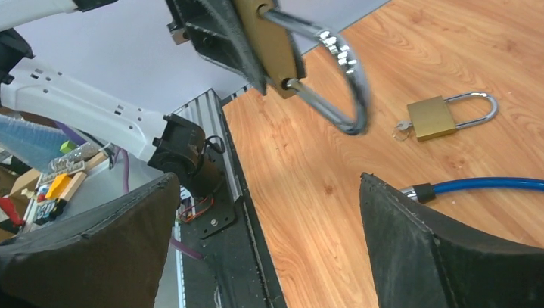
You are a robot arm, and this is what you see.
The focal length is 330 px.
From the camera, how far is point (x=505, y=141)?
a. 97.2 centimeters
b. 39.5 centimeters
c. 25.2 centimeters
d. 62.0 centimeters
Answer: b. 39.5 centimeters
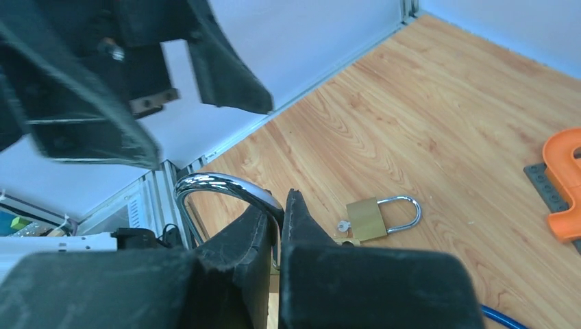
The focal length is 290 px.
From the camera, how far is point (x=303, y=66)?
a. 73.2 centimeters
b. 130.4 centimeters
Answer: a. 73.2 centimeters
